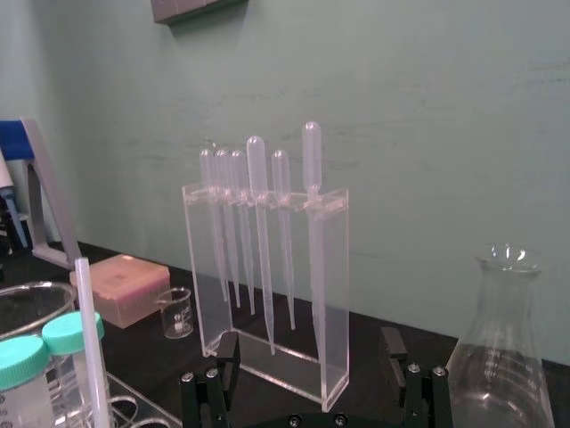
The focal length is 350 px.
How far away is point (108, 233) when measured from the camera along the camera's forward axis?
126.8 cm

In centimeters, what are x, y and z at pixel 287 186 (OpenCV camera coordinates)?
(-0.1, -2.6, 28.0)

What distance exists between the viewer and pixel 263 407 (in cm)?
31.1

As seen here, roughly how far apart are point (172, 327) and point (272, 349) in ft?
0.450

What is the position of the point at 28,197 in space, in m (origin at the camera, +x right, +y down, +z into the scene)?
(-0.502, -0.043, 0.669)

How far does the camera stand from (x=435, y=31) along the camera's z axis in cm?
54.9

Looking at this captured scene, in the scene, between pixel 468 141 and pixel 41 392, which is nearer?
pixel 41 392

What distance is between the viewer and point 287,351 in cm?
37.8

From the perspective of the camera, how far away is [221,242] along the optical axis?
36.7cm

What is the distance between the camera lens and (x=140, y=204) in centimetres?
111.0

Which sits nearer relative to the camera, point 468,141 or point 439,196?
point 468,141

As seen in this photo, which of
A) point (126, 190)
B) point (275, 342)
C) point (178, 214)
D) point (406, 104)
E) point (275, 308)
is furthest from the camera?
point (126, 190)

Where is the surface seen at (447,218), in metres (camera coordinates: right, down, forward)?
(0.279, -0.003, 0.612)

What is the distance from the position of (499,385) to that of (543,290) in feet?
1.375

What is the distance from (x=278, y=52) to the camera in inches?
27.76

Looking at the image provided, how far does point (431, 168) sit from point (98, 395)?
57.8 centimetres

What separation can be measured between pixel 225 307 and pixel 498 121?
485 millimetres

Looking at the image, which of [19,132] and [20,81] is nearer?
[19,132]

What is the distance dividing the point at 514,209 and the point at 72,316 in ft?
1.973

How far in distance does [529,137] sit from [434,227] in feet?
0.661

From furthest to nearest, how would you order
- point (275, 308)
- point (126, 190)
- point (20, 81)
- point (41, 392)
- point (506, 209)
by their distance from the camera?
point (20, 81)
point (126, 190)
point (506, 209)
point (275, 308)
point (41, 392)

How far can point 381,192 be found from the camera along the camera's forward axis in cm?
66.7

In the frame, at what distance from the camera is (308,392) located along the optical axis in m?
0.321
